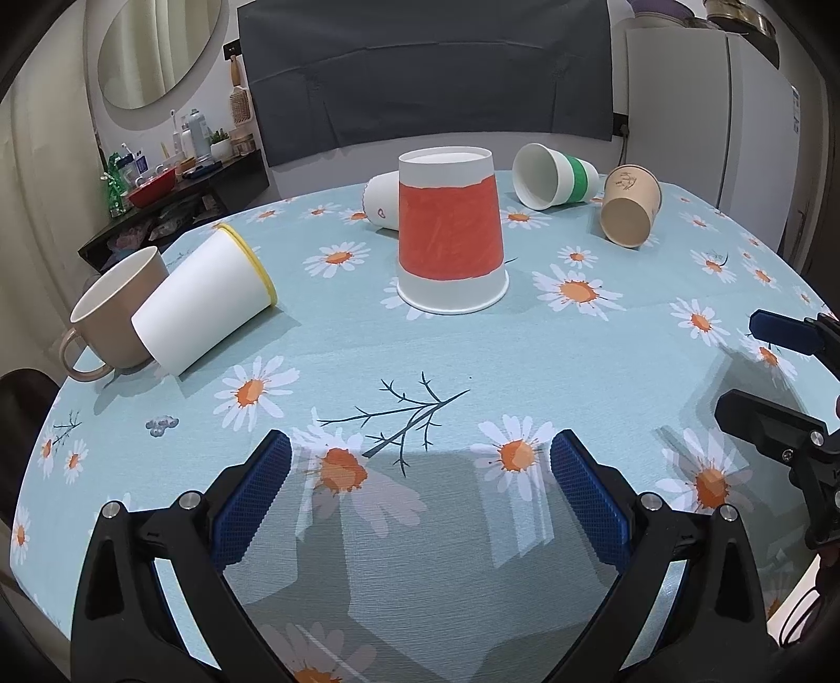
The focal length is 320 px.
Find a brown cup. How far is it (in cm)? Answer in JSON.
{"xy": [631, 205], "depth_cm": 21.8}
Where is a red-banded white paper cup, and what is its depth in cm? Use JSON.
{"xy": [450, 269], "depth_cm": 18.0}
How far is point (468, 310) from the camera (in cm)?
19.4
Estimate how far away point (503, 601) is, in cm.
8.2
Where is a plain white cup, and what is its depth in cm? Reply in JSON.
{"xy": [220, 285], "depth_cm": 16.7}
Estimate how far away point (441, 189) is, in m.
0.152
